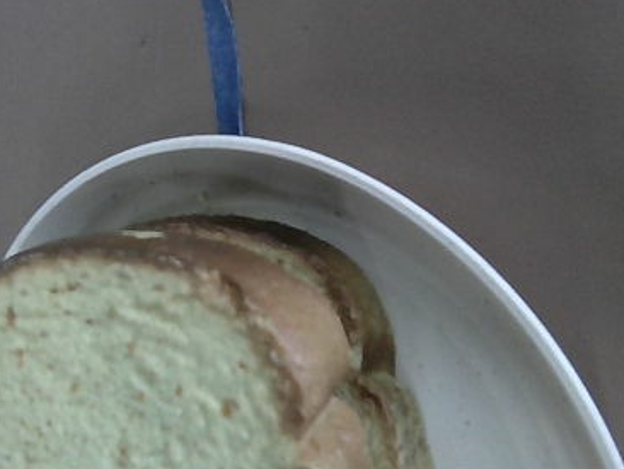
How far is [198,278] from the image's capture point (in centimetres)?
14.4

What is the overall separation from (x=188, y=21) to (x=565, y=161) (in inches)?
4.34

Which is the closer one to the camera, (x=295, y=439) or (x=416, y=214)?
(x=295, y=439)

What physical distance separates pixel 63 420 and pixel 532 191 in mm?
114

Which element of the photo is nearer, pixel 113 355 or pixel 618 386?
pixel 113 355

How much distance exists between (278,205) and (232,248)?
5.6 centimetres

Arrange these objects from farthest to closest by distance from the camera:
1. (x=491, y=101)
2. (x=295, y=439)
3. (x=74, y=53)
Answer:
(x=74, y=53)
(x=491, y=101)
(x=295, y=439)

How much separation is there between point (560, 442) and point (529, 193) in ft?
0.184

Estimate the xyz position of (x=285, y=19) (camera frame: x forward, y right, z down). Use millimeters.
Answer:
(207, -7, -57)

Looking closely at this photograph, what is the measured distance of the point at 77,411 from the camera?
0.158 meters

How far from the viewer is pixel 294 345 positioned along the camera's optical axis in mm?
144

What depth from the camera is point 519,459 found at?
189mm

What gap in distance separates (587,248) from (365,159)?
56mm

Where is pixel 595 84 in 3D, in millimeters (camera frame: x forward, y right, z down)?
(174, 60, -32)

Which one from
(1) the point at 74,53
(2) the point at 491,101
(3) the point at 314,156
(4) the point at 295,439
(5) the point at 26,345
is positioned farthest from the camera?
(1) the point at 74,53

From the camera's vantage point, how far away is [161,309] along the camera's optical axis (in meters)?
0.146

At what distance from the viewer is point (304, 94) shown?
207 millimetres

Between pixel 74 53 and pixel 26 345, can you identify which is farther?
pixel 74 53

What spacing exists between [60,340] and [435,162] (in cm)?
9.6

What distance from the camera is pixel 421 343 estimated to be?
200 millimetres

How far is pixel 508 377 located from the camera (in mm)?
190

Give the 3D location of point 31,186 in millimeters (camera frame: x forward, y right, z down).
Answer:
(263, -96, -16)

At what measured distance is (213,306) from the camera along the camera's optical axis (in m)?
0.142
